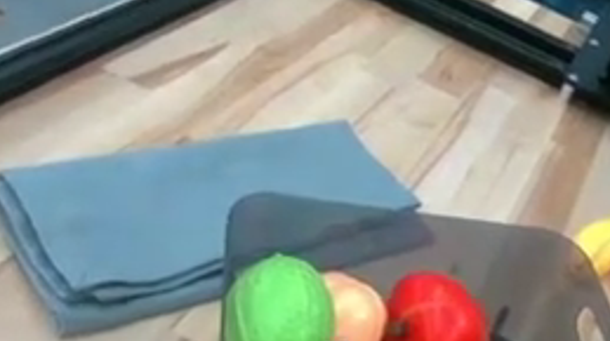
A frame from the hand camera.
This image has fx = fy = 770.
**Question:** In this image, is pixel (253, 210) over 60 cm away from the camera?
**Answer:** no

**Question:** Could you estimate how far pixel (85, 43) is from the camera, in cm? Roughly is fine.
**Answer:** 60 cm

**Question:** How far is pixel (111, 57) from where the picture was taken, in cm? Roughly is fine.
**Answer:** 61 cm

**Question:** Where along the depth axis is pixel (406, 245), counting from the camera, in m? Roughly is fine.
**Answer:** 0.42 m

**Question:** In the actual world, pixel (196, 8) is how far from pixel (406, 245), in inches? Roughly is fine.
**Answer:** 14 in

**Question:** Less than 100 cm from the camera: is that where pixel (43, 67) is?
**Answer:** yes

